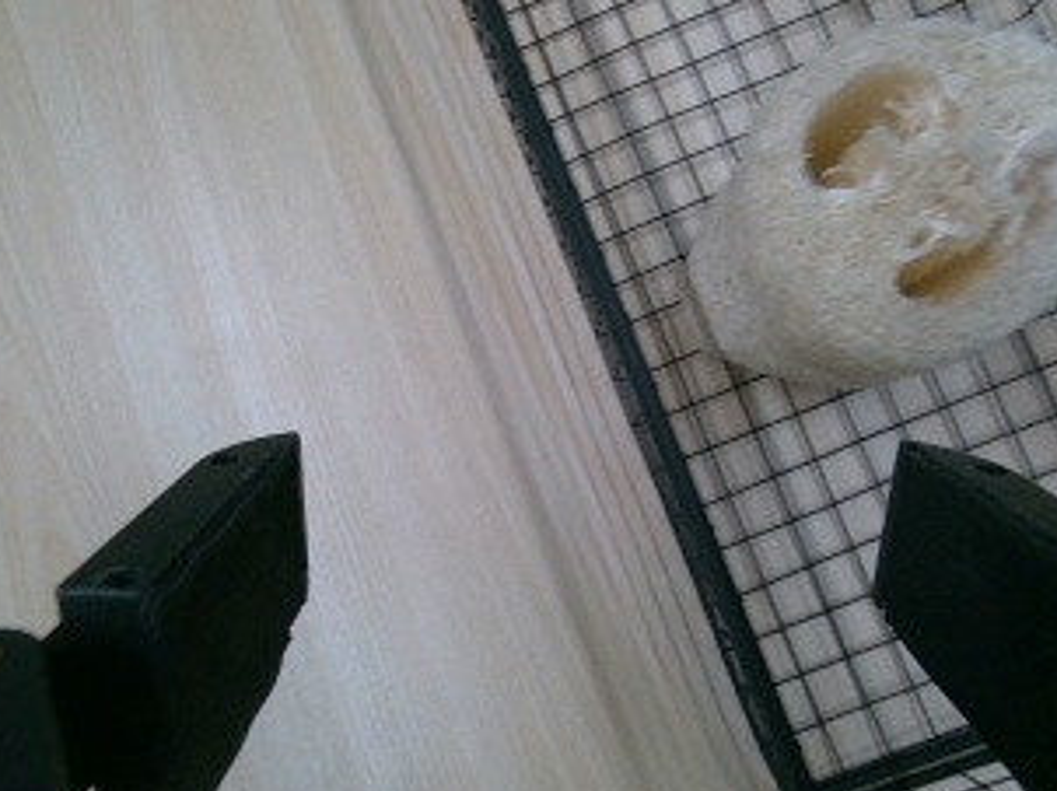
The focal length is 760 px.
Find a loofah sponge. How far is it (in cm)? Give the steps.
Position in the image: (901, 197)
Edge pixels: (822, 51), (983, 346)
Size in pixels = sqrt((983 - 822)^2 + (346 - 51)^2) = 336 px
Physical size: about 6.0 cm
Distance = focal length * physical size / size in pixels = 760 * 6.0 / 336 = 13.6 cm
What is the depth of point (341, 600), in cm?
21.6
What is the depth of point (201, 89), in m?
0.237
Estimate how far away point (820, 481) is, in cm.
20.7
